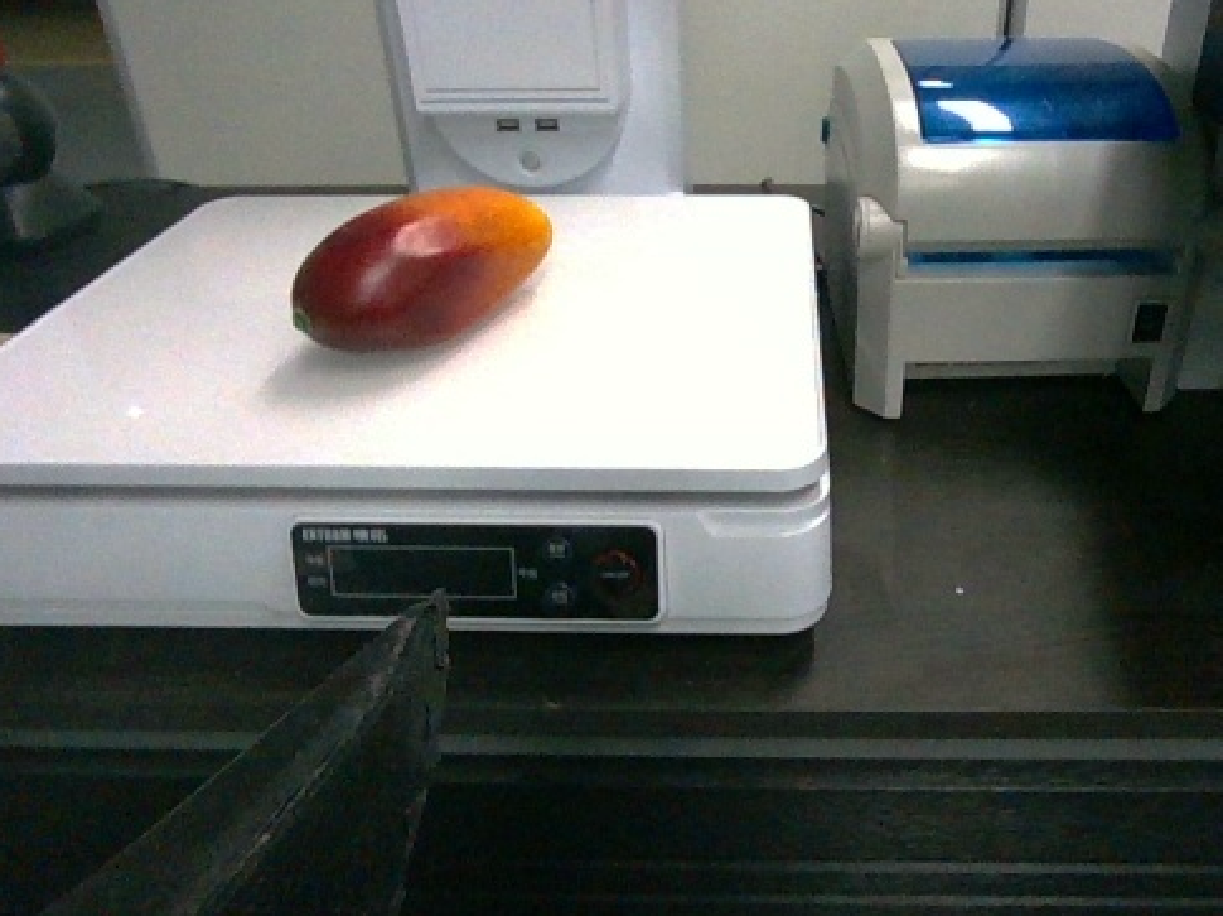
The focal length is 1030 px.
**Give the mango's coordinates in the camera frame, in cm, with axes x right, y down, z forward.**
(-12.9, -5.3, 39.6)

